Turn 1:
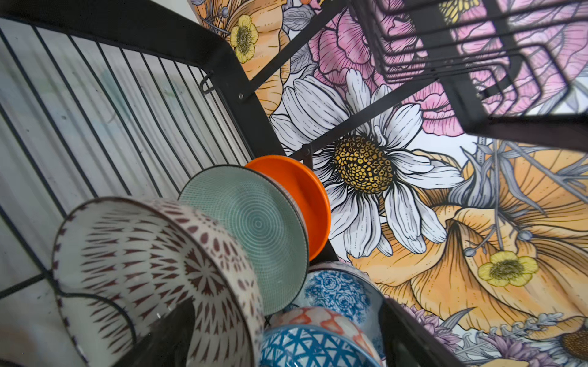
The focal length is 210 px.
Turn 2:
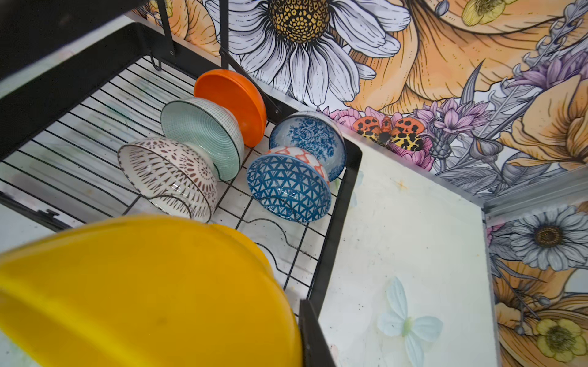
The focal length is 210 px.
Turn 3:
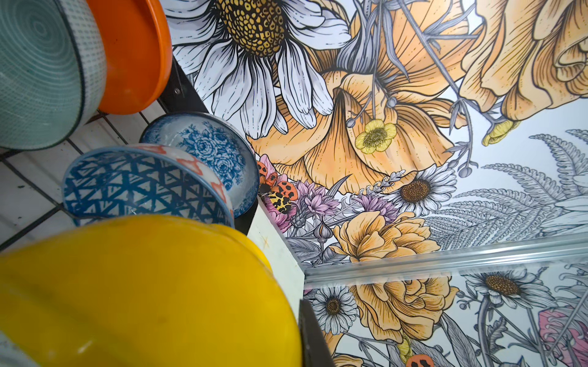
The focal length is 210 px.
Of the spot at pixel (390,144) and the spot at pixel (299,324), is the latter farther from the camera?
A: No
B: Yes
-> A
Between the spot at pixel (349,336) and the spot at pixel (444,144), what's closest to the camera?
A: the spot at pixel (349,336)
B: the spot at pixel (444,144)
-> B
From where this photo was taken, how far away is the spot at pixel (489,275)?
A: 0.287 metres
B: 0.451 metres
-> B
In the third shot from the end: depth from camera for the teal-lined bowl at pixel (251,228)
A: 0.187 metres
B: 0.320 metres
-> A
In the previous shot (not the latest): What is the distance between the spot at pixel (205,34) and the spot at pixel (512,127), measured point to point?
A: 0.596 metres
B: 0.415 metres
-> A
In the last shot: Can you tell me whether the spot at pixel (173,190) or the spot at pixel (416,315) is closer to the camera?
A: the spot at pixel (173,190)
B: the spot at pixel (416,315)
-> A
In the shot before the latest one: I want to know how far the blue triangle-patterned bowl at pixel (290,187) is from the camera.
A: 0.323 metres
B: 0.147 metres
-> A
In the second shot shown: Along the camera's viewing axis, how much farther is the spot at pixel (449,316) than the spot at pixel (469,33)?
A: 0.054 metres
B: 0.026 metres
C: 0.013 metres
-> A
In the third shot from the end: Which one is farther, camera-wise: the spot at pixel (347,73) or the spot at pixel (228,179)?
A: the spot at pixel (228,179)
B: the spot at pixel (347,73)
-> B
